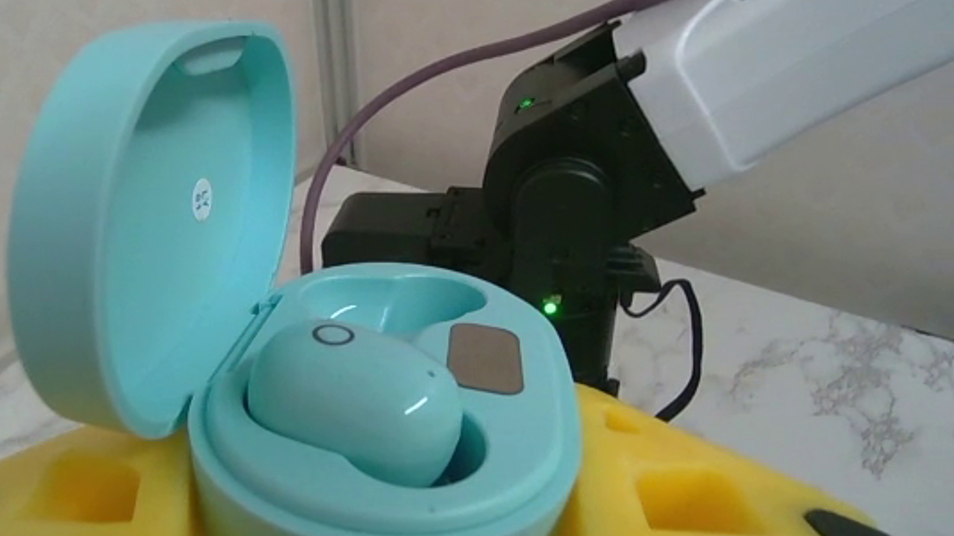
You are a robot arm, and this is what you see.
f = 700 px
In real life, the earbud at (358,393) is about 0.9in long.
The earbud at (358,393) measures 0.5in across.
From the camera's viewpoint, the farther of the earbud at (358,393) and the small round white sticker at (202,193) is the small round white sticker.
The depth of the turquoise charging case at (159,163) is 3.2in.
